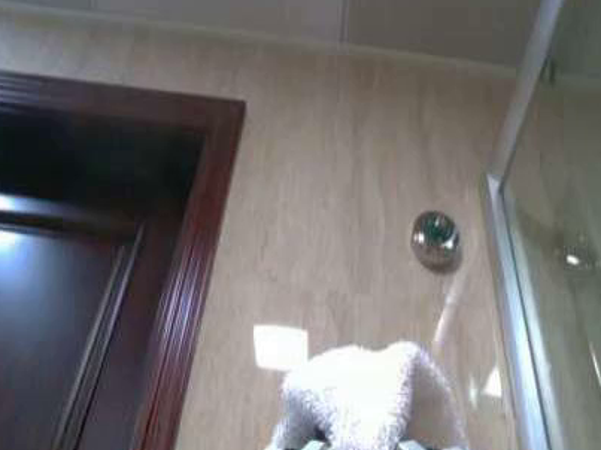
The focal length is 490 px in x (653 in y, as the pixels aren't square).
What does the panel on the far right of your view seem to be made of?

It seems to be made of clear glass with a metal edge.

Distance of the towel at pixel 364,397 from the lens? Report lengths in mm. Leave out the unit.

195

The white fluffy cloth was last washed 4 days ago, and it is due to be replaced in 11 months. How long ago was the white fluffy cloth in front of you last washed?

It was last washed 4 days ago.

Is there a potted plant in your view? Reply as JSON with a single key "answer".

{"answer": "no"}

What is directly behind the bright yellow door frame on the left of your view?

The frame is dark reddish-brown, not yellow; a dark door is there.

